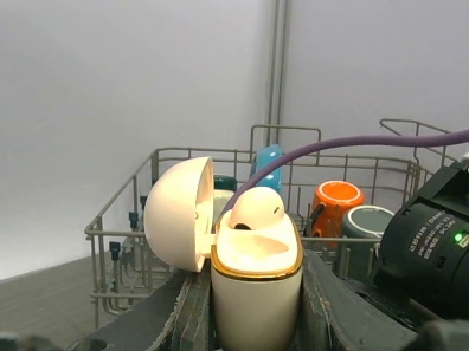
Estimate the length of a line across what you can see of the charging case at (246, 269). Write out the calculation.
Physical size ~ 5.1 cm
Edge pixels: (172, 166), (293, 334)
Apparent size = sqrt((293 - 172)**2 + (334 - 166)**2) = 207 px
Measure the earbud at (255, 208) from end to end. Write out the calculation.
Physical size ~ 1.4 cm
Edge pixels: (232, 208), (284, 208)
Apparent size = 284 - 232 = 52 px
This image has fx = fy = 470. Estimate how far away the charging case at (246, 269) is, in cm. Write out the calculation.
Depth = focal length * physical size / apparent size = 470 * 5.1 / 207 = 11.6 cm
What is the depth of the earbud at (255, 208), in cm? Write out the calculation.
Depth = focal length * physical size / apparent size = 470 * 1.4 / 52 = 12.7 cm
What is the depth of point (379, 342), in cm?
7.5
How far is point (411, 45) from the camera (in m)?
0.830
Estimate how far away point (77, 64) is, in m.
0.708
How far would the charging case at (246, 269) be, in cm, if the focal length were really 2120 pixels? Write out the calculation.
Depth = focal length * physical size / apparent size = 2120 * 5.1 / 207 = 52.2 cm
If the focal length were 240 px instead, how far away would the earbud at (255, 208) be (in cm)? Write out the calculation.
Depth = focal length * physical size / apparent size = 240 * 1.4 / 52 = 6.5 cm
